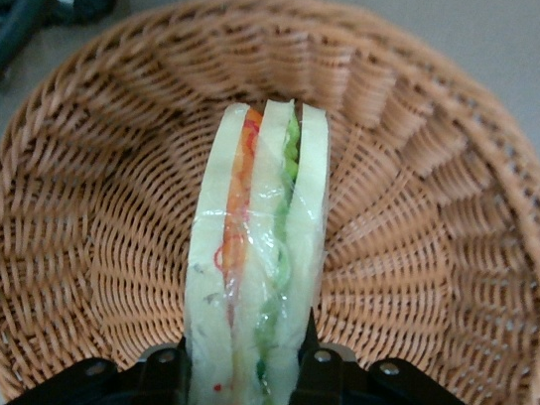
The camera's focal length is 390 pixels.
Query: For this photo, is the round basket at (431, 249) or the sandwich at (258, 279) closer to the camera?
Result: The sandwich
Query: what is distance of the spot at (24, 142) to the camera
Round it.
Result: 7 in
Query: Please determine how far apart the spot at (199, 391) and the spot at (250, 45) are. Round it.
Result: 6 in
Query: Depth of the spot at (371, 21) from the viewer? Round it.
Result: 6 in
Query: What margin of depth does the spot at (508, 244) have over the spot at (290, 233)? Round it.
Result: 1 in
